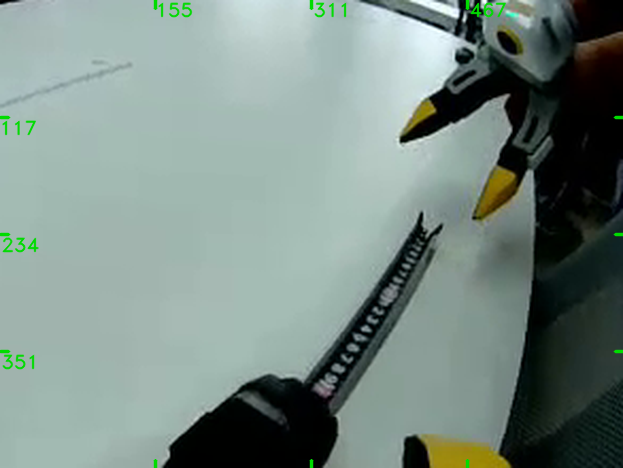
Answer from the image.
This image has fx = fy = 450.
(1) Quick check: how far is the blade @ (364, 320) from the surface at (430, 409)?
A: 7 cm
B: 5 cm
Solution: A
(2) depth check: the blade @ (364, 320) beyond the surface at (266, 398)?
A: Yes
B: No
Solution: A
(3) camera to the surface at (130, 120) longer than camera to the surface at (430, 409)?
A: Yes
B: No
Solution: A
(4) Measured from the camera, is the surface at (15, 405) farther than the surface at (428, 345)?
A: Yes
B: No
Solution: B
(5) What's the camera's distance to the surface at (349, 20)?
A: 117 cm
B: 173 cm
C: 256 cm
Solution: A
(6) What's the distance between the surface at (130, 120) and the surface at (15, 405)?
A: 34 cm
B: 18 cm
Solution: A
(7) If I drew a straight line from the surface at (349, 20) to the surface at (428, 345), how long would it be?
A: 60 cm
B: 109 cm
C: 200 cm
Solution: B
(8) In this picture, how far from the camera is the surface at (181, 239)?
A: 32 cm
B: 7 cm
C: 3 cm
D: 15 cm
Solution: A
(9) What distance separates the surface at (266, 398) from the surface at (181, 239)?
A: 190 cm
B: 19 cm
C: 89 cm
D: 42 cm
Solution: B
